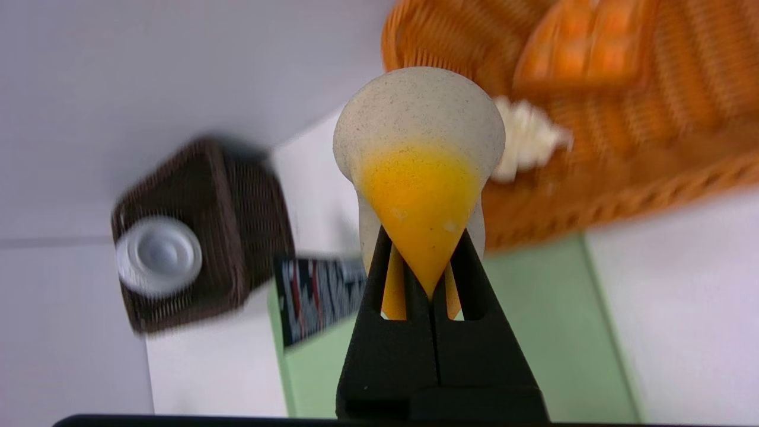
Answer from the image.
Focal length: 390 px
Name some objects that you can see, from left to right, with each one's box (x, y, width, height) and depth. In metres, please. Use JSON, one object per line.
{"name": "dark brown wicker basket", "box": [111, 138, 183, 195], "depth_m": 0.406}
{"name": "white round container", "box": [116, 216, 86, 82], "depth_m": 0.547}
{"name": "green cutting board", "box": [269, 237, 371, 186], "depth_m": 0.302}
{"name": "black printed packet", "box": [274, 257, 92, 91], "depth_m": 0.319}
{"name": "orange wicker basket", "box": [382, 0, 377, 251], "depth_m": 0.242}

